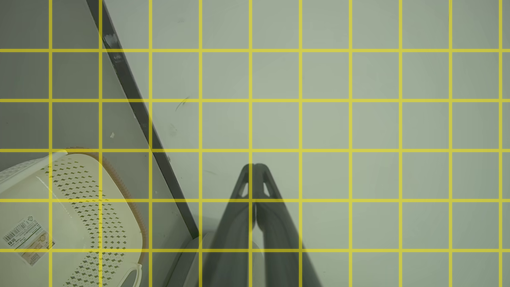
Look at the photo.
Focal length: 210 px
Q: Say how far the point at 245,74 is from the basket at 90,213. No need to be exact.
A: 47cm
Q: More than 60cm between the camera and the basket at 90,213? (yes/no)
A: no
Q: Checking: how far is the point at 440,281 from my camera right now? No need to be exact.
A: 79cm
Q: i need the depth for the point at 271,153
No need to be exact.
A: 65cm
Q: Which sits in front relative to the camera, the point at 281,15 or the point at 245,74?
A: the point at 281,15
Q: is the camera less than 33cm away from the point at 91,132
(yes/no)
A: no
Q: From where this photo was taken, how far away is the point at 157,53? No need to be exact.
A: 52cm
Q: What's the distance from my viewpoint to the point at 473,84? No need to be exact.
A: 42cm
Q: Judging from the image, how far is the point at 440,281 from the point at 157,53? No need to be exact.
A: 132cm
